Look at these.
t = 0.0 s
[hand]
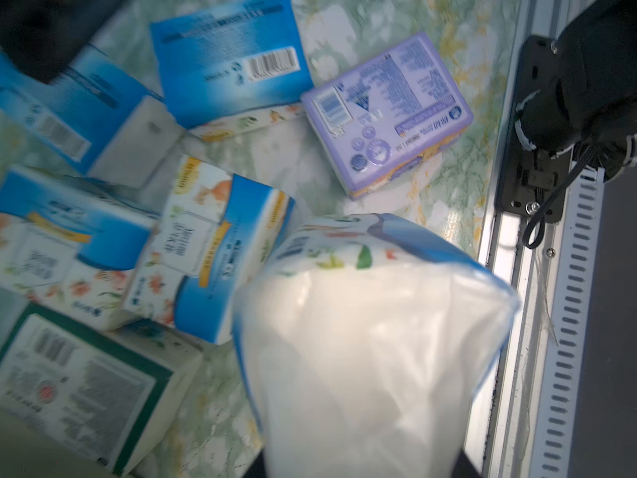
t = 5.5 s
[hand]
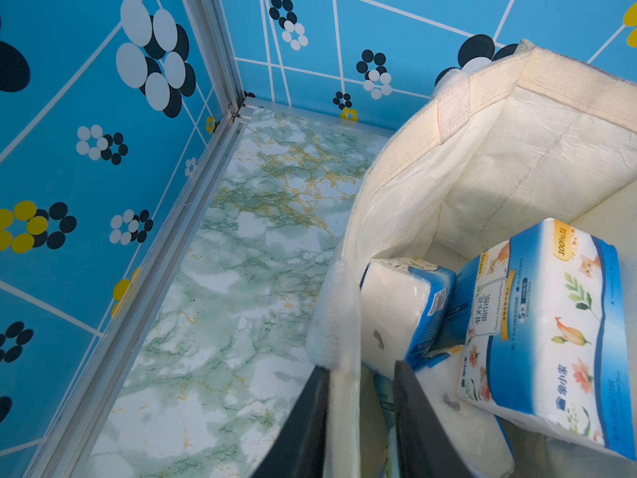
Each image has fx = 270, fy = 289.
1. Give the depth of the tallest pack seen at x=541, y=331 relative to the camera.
The depth is 15.8 cm.
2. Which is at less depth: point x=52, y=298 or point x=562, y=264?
Point x=562, y=264 sits closer.
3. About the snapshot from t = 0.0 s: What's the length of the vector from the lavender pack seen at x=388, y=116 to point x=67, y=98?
Somewhere around 27.2 cm.
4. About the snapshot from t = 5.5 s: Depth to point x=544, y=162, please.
Around 21.5 cm.
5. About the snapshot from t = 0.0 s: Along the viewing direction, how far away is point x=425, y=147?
Its depth is about 22.3 cm.
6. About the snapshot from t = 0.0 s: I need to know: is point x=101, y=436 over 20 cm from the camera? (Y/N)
Y
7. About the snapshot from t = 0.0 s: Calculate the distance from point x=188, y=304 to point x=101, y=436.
Roughly 12.9 cm.
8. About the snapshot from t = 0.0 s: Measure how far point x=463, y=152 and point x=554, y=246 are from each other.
13.9 cm or so.
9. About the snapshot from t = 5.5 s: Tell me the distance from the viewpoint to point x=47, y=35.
The depth is 27.4 cm.
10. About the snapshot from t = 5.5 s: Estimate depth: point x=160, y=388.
The camera is 34.4 cm from point x=160, y=388.
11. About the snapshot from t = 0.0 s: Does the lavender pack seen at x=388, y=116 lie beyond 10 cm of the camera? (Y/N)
Y
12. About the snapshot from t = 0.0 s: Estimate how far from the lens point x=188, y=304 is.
Maybe 23.8 cm.
